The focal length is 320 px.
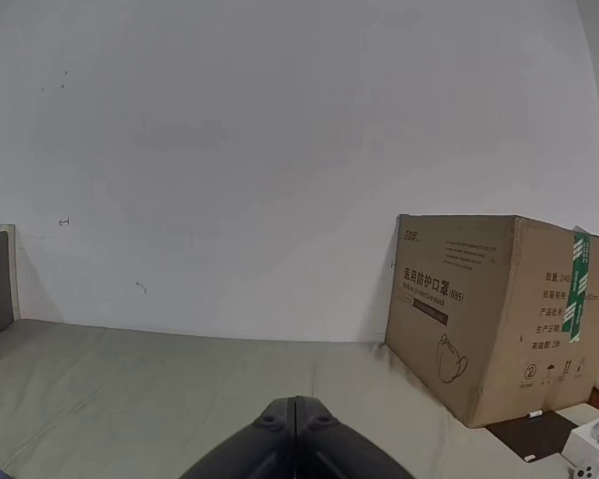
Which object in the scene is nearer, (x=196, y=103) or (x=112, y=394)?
(x=112, y=394)

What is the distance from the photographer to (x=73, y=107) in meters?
0.982

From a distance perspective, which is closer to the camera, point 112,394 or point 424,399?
point 112,394

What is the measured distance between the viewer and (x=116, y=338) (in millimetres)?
939

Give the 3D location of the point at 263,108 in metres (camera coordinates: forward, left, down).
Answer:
(1.085, 0.123, -0.464)

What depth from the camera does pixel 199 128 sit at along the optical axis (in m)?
1.061

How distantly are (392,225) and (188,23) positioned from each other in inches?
43.35

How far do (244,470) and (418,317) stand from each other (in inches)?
38.72

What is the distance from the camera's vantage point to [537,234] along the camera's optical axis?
58.3 cm

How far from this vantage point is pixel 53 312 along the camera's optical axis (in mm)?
1006

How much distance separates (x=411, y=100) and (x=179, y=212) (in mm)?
958

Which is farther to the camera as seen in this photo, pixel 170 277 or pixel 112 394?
pixel 170 277

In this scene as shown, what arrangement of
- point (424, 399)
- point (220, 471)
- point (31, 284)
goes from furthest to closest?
1. point (31, 284)
2. point (424, 399)
3. point (220, 471)

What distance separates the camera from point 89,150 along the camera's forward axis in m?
1.005

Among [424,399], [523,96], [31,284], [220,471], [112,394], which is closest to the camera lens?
[220,471]

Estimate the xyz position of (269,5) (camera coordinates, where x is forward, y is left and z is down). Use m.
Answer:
(1.060, 0.113, -0.923)

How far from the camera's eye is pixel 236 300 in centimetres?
110.8

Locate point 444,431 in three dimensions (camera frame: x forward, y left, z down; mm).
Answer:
(584, -326, 418)

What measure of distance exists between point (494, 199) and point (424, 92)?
1.701 feet

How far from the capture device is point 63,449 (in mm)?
389

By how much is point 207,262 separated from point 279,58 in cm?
78.9

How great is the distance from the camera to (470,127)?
45.61 inches

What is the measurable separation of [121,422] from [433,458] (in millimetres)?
628
